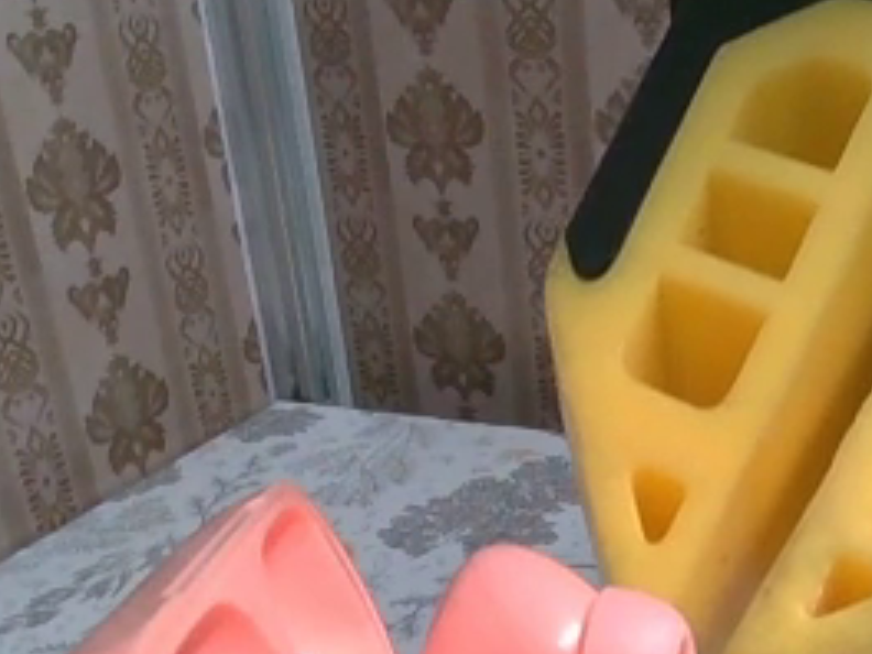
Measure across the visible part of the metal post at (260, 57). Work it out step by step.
Real size ≈ 5.5 cm
Edges: (212, 65), (300, 51)
Size in pixels = sqrt((300 - 212)^2 + (65 - 51)^2) = 89 px
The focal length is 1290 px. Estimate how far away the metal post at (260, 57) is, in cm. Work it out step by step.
Depth = focal length * real size / size in pixels = 1290 * 5.5 / 89 = 79.7 cm
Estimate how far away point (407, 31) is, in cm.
75.4
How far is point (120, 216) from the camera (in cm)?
74.4
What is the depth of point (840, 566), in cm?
10.2
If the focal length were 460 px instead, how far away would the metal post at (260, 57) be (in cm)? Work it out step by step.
Depth = focal length * real size / size in pixels = 460 * 5.5 / 89 = 28.4 cm
